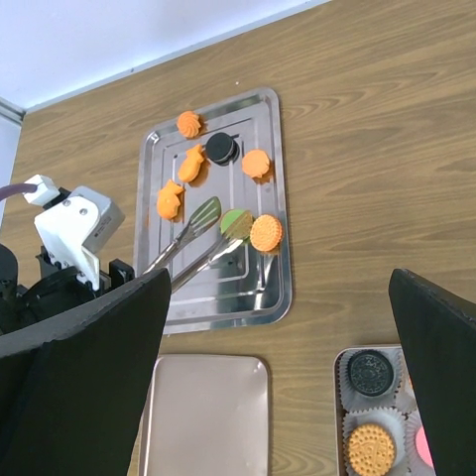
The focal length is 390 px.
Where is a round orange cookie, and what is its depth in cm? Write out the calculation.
Position in the image: (369, 445)
Edge pixels: (346, 449), (395, 449)
Apparent size = 395 - 346 = 49 px
Physical size ≈ 4.9 cm
Distance = focal length * physical size / apparent size = 390 * 4.9 / 49 = 39.0 cm
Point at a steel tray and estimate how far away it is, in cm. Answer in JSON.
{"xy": [244, 290], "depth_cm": 51.9}
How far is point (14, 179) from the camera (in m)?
0.825
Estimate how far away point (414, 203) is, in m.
0.456
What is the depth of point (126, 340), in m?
0.107
